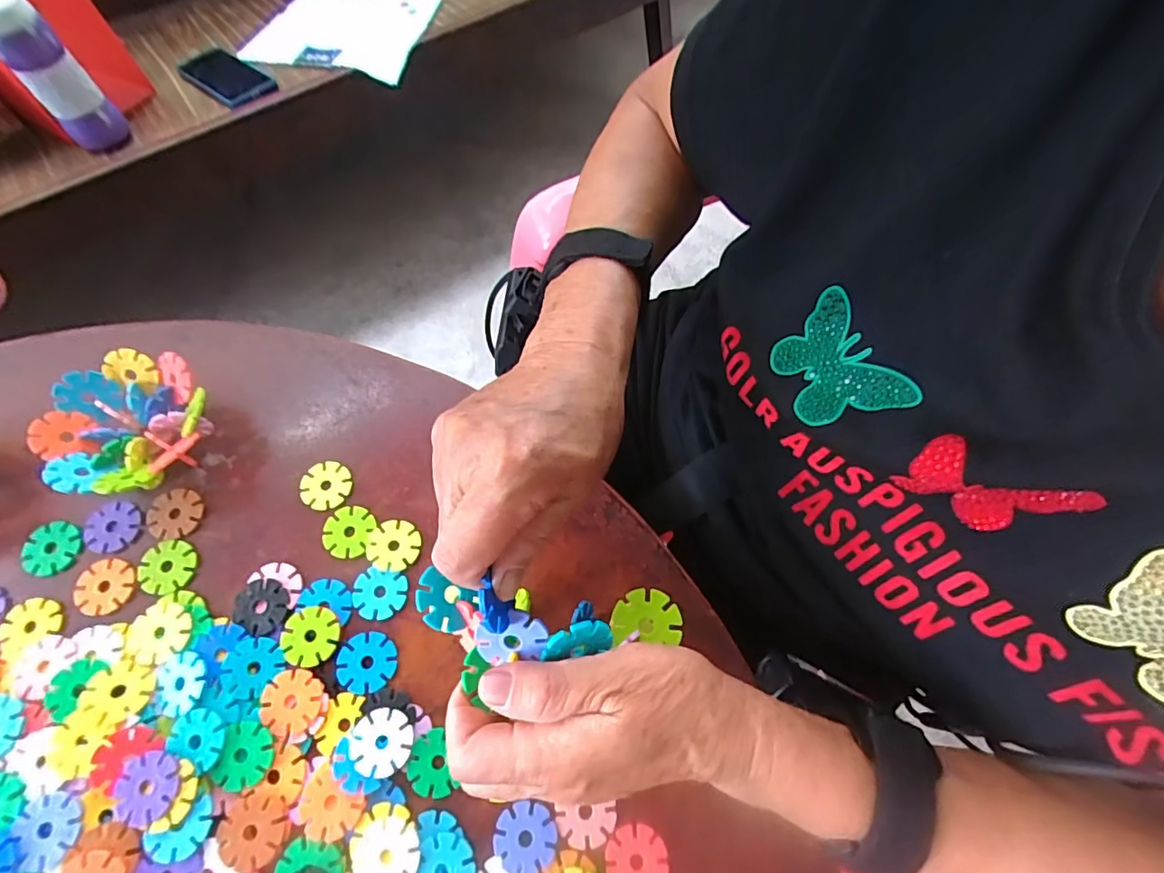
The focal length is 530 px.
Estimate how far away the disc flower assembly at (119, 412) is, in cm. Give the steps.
Edge pixels: (27, 429), (213, 429)
True span: about 11.7 cm
Apparent span = 213 - 27 = 186 px
Depth = focal length * true span / apparent span = 530 * 11.7 / 186 = 33.3 cm
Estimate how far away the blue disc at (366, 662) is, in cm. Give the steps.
Edge pixels: (365, 632), (365, 694)
True span: about 3.6 cm
Apparent span = 694 - 632 = 62 px
Depth = focal length * true span / apparent span = 530 * 3.6 / 62 = 30.8 cm
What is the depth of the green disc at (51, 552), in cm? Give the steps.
Edge pixels: (22, 549), (82, 549)
True span: about 3.7 cm
Apparent span = 82 - 22 = 60 px
Depth = focal length * true span / apparent span = 530 * 3.7 / 60 = 32.7 cm
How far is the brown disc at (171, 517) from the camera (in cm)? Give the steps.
Edge pixels: (145, 514), (203, 514)
True span: about 3.7 cm
Apparent span = 203 - 145 = 58 px
Depth = focal length * true span / apparent span = 530 * 3.7 / 58 = 33.8 cm
